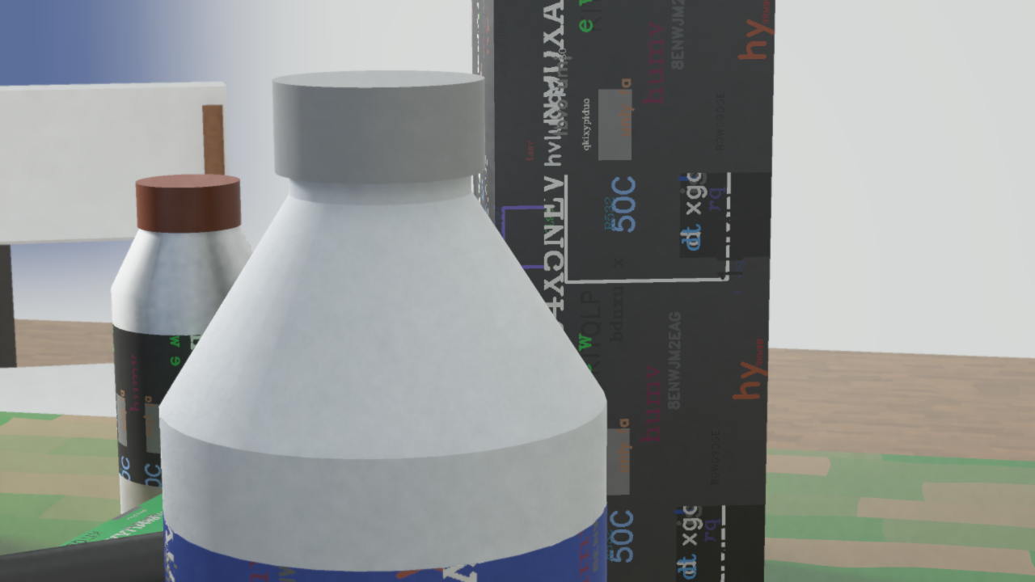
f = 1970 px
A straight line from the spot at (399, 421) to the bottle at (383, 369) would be 0.7 cm long.
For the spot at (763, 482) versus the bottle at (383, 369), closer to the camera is the bottle at (383, 369).
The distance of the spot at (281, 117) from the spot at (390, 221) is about 2.1 cm.
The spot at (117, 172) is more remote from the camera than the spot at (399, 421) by 243.9 cm.
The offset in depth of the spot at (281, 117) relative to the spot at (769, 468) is -36.4 cm.
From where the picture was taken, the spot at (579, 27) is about 42.4 cm away.
